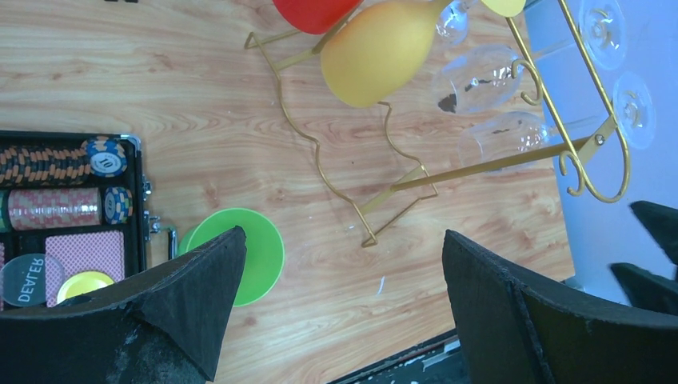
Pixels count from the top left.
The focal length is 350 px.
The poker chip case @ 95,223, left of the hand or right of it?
Left, no doubt.
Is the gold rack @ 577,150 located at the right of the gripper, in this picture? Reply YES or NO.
YES
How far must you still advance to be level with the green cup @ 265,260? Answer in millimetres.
Roughly 72 mm ahead of the tips.
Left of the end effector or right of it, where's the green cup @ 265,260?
From what I can see, left.
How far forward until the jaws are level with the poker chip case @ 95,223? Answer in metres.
Around 0.118 m to go.
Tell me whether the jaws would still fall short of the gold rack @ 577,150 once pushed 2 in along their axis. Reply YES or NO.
YES
